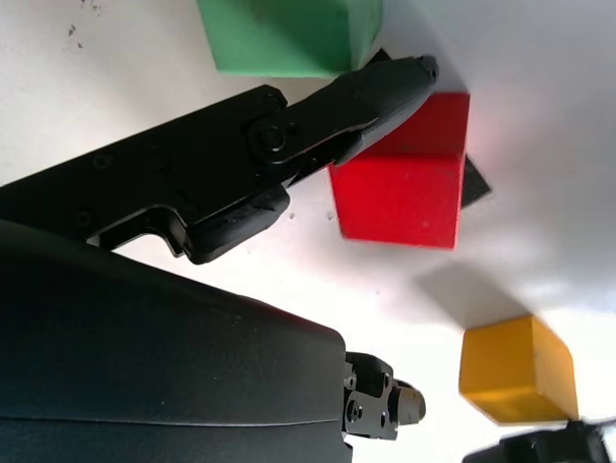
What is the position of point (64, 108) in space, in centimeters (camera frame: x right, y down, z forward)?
(-14.8, -7.5, 24.3)

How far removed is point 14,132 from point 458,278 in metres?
0.31

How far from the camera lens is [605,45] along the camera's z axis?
138 millimetres

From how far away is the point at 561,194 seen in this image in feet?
0.59

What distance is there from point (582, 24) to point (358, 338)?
9.62 inches

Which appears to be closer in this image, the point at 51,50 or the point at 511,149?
the point at 511,149

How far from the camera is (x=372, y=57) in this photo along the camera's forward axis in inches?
6.42

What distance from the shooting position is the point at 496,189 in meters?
0.19

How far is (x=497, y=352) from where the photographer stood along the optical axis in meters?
0.24

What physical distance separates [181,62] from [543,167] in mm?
176

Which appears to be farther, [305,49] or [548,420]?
[548,420]

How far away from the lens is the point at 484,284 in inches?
9.17

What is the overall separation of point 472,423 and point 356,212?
11.79 inches

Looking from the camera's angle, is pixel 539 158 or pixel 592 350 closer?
pixel 539 158

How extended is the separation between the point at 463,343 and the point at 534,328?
0.154 ft

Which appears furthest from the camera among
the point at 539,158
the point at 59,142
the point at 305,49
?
the point at 59,142

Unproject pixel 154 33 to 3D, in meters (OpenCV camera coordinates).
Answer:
(-0.073, -0.094, 0.190)

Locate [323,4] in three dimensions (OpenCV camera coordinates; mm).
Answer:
(4, -63, 111)

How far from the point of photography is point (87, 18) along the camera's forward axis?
0.20 m

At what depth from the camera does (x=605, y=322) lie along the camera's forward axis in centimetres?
22.2

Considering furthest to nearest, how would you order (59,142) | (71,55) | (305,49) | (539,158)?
(59,142), (71,55), (539,158), (305,49)

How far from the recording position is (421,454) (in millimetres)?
444

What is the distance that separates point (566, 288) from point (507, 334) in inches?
1.79
